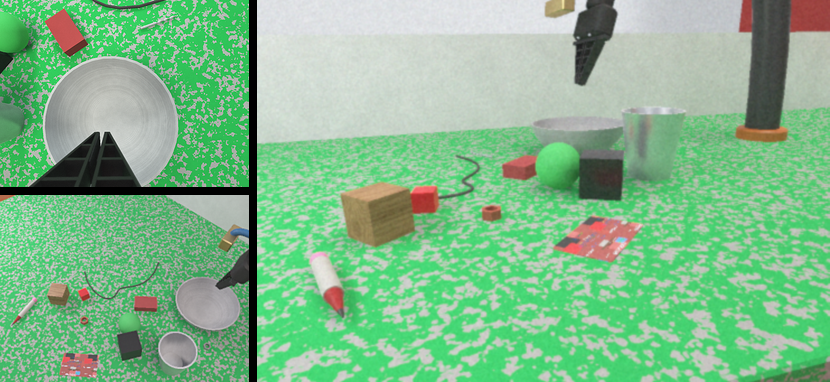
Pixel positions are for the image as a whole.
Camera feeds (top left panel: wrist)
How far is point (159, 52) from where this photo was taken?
0.733 feet

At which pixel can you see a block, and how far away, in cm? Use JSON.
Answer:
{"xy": [66, 32], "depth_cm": 21.7}

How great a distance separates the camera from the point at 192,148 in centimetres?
20.7

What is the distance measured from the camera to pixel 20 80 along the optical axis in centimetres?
23.5

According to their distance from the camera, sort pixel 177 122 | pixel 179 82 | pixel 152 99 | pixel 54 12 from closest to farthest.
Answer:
1. pixel 177 122
2. pixel 152 99
3. pixel 179 82
4. pixel 54 12

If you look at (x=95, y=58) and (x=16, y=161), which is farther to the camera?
(x=16, y=161)

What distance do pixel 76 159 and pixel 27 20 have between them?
273 mm

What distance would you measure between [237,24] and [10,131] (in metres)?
0.370

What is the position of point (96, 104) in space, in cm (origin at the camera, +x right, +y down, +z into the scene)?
(-4.3, 1.8, 21.8)

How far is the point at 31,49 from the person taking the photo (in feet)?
0.784

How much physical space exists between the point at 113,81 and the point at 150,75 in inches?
2.34

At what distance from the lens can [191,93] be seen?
0.703 ft

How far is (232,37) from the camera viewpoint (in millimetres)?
218

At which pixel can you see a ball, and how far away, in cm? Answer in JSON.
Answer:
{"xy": [12, 33], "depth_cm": 19.7}

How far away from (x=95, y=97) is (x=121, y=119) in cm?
5.1

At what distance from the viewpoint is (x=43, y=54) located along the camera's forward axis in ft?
0.777

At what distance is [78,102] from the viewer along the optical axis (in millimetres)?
209

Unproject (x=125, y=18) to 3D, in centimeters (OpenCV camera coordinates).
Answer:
(0.2, -12.2, 23.3)

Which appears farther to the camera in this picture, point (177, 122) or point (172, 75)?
point (172, 75)

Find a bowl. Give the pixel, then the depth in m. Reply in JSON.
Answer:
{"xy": [115, 109], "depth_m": 0.216}
